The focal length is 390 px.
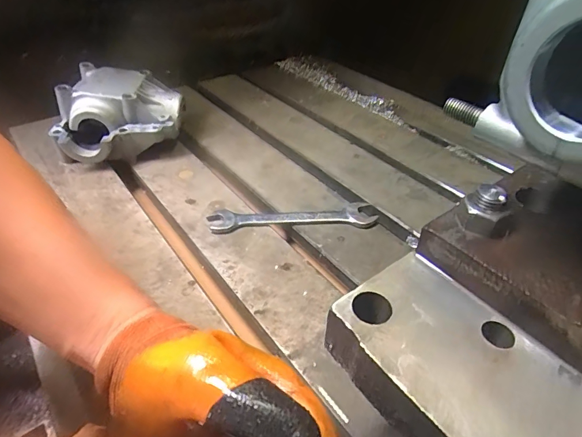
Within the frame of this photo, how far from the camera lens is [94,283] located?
237 millimetres

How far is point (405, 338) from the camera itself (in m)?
0.179

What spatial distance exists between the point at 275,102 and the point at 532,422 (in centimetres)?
59.3

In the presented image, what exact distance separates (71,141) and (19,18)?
3.829 ft

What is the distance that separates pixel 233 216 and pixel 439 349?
0.285 m

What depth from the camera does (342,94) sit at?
68.9 cm

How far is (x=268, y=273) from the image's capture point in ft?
1.215

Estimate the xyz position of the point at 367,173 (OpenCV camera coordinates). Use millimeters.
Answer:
(100, -58, 505)

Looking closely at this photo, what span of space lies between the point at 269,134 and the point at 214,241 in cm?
24.1

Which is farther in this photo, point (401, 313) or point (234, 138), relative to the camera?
point (234, 138)

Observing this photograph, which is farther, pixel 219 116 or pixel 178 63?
pixel 178 63

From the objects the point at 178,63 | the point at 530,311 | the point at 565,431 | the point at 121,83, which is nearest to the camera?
the point at 565,431

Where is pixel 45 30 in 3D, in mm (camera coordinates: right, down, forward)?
(-834, -636, 1319)

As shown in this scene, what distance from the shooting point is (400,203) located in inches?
18.00

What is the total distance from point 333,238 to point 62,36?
4.593ft

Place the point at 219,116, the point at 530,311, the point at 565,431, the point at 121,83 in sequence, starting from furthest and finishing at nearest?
the point at 219,116 > the point at 121,83 > the point at 530,311 > the point at 565,431

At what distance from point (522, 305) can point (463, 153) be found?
1.353 ft

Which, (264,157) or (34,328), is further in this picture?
(264,157)

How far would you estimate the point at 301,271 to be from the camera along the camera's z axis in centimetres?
37.6

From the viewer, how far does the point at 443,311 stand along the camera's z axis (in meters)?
0.192

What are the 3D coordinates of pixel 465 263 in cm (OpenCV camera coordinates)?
(8.8, 2.3, 19.7)

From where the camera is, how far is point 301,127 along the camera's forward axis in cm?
59.7

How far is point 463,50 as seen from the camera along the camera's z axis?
1.741 ft
